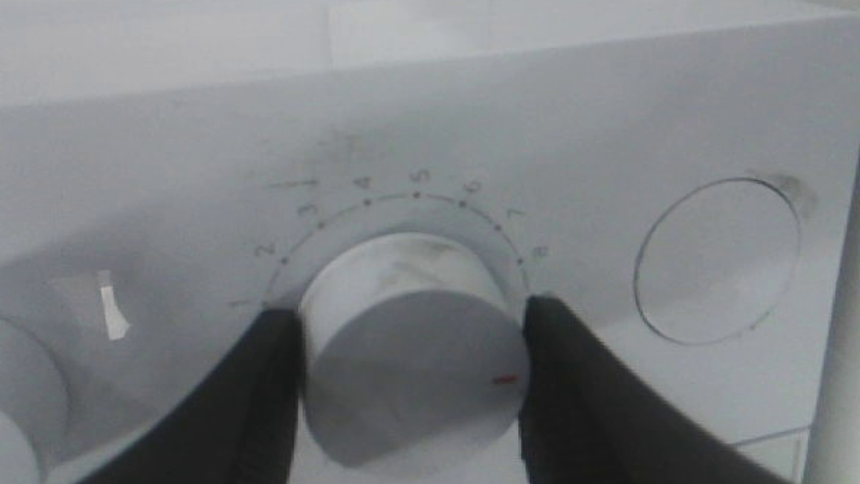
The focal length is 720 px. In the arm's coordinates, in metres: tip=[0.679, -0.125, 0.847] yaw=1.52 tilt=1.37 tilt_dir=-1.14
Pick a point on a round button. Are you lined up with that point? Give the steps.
Round button: pixel (717, 261)
Where the gripper would land, going straight down: (398, 359)
Error right in the image ≈ -0.006 m (as if seen from straight overhead; perspective puts the point's pixel right of the landing spot)
Error up in the image ≈ 0.000 m
Image right, in the arm's axes = (cos(yaw), sin(yaw)) = (cos(1.52), sin(1.52)) = (0.051, 0.999)
Image up, in the arm's axes = (-sin(yaw), cos(yaw)) = (-0.999, 0.051)
Move = error right * image right + error up * image up = -0.006 * (0.051, 0.999) + 0.000 * (-0.999, 0.051) = (0.000, -0.006) m
New position = tip + move = (0.679, -0.125) + (0.000, -0.006) = (0.679, -0.131) m
Distance to move = sqrt(0.000^2 + (-0.006)^2) = 0.006 m
Lined up (within 0.02 m)? 0.006 < 0.02, so yes
